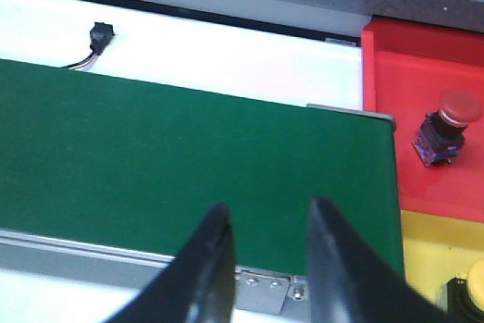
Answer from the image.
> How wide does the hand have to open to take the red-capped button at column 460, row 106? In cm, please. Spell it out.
Four centimetres
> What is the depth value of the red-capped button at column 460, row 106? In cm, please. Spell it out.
Thirty-nine centimetres
